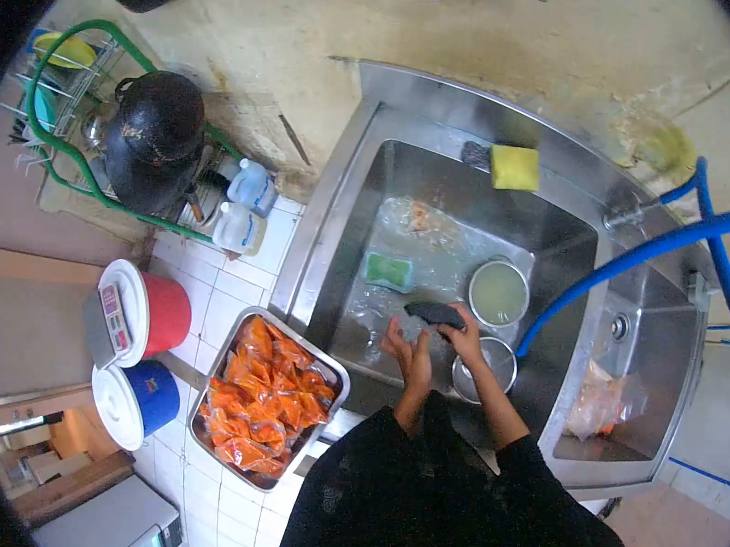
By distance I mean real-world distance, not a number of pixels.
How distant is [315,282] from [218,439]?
34.8cm

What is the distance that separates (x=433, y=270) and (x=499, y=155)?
0.389 meters

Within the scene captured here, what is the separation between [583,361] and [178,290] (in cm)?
183.9

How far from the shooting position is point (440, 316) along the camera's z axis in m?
0.543

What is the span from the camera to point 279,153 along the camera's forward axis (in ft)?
3.503

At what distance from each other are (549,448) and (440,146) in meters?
0.653

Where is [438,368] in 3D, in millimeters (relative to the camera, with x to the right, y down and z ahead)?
(183, 237, 666)

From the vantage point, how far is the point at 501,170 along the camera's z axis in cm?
45.2

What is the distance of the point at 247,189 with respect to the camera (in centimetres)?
109.9

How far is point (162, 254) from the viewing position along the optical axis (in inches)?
55.97

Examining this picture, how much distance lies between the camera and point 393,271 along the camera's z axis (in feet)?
2.449

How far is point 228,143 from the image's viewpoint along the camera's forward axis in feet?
3.296

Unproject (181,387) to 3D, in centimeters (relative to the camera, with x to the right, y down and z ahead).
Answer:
(-108.7, 64.6, 130.0)

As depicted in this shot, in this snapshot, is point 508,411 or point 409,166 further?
point 409,166

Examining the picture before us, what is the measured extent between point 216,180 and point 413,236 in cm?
83.5

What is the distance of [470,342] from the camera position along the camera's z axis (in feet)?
1.648

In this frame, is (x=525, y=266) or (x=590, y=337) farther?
(x=525, y=266)

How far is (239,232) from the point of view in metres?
1.123

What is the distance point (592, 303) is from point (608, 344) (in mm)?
483

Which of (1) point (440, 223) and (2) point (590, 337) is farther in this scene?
(1) point (440, 223)

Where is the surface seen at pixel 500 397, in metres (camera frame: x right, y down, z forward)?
(0.235, 0.217, 0.421)
